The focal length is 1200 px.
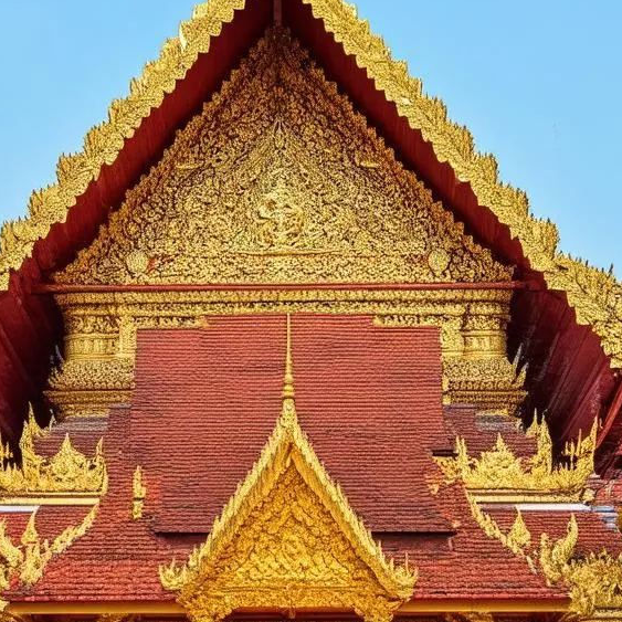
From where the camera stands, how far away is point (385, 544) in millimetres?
10048

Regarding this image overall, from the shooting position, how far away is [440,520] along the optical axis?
402 inches

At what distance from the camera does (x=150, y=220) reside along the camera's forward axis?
12786 mm

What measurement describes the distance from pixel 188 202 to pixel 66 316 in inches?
69.8

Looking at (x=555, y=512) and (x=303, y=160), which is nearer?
(x=555, y=512)

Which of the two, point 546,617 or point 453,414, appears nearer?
point 546,617

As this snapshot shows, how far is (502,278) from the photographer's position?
40.9ft

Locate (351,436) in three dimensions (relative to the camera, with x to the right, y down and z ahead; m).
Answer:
(0.38, 1.18, 11.15)

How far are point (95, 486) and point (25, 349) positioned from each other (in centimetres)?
219

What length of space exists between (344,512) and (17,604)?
2.66 metres

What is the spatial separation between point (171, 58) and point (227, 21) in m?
0.68

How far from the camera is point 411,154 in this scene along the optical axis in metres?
12.7

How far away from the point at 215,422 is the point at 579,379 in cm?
364

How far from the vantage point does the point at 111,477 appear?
1087cm

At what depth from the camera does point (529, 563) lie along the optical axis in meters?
9.76

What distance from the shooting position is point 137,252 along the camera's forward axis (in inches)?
498

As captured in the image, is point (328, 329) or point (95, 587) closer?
point (95, 587)

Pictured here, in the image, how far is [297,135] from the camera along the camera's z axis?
1316cm

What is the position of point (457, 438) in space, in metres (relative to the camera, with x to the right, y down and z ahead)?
(1.38, 1.19, 11.22)

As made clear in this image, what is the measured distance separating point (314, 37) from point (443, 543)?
5709mm

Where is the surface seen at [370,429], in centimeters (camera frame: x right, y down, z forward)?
(56, 111, 1126)
